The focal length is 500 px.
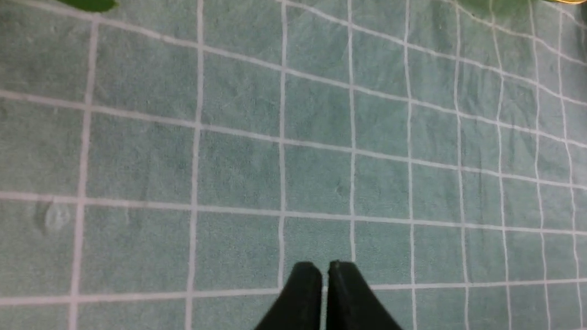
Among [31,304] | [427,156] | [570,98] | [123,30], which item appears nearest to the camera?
[31,304]

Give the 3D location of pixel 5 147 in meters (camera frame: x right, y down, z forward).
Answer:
(-0.108, -0.007, 0.194)

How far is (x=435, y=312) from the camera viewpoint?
30.6cm

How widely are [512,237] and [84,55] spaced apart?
0.305 meters

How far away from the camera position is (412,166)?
12.36 inches

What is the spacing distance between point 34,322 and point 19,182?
0.174ft

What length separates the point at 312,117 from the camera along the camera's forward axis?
0.276 metres

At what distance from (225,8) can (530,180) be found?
0.270 meters

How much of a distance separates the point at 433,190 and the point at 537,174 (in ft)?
0.410

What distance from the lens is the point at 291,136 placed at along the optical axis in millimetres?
267

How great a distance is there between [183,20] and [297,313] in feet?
0.621

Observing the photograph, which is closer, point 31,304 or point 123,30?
point 31,304

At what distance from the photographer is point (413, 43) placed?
1.088ft

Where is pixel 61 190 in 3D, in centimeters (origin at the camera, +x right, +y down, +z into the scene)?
(-9.2, 1.0, 20.2)

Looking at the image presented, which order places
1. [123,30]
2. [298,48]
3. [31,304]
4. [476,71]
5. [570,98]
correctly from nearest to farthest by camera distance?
[31,304] → [123,30] → [298,48] → [476,71] → [570,98]

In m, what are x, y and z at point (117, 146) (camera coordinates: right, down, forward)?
(-0.075, -0.008, 0.217)

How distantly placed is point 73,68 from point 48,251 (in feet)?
0.246

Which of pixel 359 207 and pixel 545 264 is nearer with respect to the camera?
pixel 359 207

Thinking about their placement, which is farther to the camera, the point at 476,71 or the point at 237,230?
the point at 476,71

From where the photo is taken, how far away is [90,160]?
0.689ft

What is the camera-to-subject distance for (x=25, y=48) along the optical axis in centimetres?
20.3

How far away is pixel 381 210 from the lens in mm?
295

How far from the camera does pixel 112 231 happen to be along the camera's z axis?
210mm
